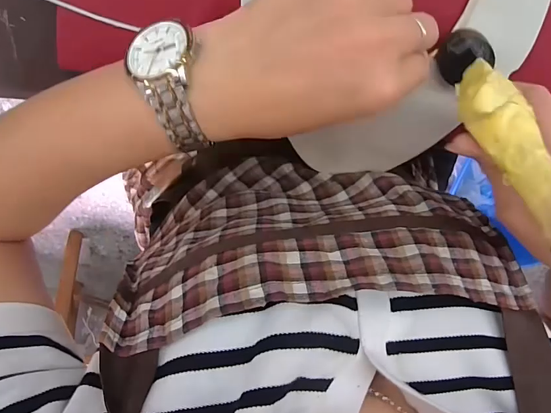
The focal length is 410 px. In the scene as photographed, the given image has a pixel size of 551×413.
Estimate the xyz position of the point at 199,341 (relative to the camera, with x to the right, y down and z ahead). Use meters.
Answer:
(-0.036, 0.061, 0.175)

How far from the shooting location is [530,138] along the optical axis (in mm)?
142

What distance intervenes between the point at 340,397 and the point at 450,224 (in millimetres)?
117

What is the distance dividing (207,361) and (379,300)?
92 mm

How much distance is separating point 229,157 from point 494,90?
0.207 meters

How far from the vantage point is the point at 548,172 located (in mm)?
134

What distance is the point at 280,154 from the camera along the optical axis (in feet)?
0.961

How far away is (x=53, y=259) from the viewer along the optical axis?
1.290 metres

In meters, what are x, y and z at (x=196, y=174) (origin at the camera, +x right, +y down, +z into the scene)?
(-0.068, -0.027, 0.346)

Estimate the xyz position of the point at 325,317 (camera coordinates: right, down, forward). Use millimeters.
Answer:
(22, 52, 185)

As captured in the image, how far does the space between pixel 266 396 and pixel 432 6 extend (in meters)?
0.221

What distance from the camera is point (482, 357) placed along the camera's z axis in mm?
185

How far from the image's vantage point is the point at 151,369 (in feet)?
0.558

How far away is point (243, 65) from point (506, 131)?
0.378 ft

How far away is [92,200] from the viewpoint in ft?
3.872

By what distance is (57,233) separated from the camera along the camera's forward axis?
124.1 centimetres

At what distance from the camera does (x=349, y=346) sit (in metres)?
0.180
